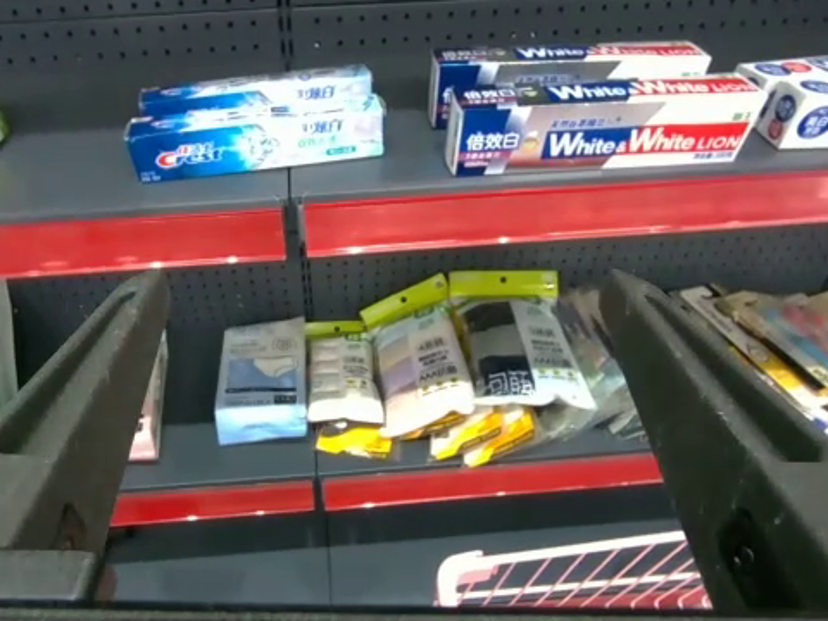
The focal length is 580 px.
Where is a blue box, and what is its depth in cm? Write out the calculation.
Location: (204, 144)
Opposite edges: (129, 151), (381, 123)
Span in the image = sqrt((381 - 129)^2 + (151 - 123)^2) = 254 px
Physical span: about 19.4 cm
Depth = focal length * physical span / span in the image = 580 * 19.4 / 254 = 44.3 cm
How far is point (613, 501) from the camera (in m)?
1.088
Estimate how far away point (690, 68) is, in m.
0.482
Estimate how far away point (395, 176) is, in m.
0.443
